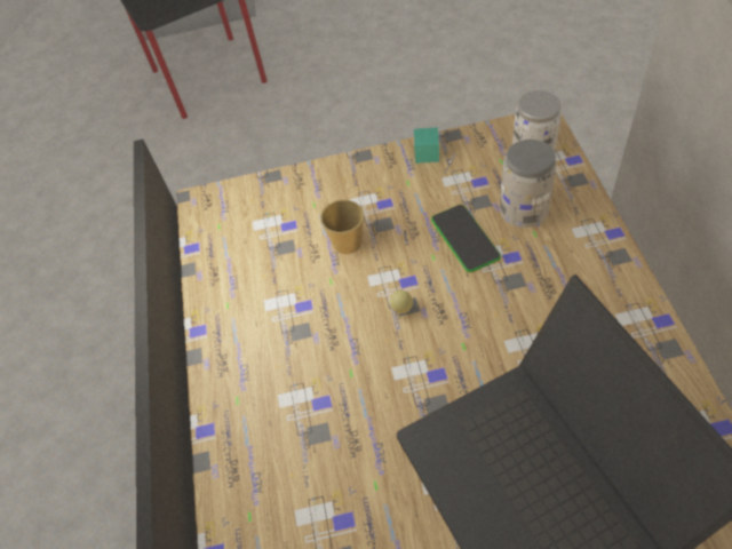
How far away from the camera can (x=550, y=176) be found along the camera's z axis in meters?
1.151

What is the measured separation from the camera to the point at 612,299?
1145 millimetres

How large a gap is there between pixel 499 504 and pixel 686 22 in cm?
91.9

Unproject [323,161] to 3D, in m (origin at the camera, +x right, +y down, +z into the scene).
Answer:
(-0.088, -0.231, 1.403)

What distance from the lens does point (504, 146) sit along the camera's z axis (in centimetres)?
137.3

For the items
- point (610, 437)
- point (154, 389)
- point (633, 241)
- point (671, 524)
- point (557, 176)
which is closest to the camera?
point (671, 524)

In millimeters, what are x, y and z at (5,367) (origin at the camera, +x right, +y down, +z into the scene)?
(-1202, 310, 2275)

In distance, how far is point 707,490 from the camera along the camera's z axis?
31.99 inches

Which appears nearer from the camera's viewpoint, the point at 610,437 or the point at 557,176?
the point at 610,437

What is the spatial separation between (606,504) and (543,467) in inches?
3.76

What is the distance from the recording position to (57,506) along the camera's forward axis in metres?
1.980

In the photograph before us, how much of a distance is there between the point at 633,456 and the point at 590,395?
9.6 cm

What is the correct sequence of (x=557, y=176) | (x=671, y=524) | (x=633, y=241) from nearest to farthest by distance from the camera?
(x=671, y=524), (x=633, y=241), (x=557, y=176)

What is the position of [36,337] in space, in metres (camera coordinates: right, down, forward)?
(-1.126, 0.217, 2.332)

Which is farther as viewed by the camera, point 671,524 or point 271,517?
point 271,517

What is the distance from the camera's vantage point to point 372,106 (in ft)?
9.271

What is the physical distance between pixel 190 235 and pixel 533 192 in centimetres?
65.0

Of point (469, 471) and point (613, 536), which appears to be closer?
point (613, 536)

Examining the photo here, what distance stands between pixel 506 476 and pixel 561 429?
111 mm

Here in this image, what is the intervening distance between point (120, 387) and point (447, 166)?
4.541ft

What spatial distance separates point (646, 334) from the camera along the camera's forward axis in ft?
3.611

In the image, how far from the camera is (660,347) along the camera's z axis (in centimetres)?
108.5

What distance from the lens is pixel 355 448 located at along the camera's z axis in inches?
41.02
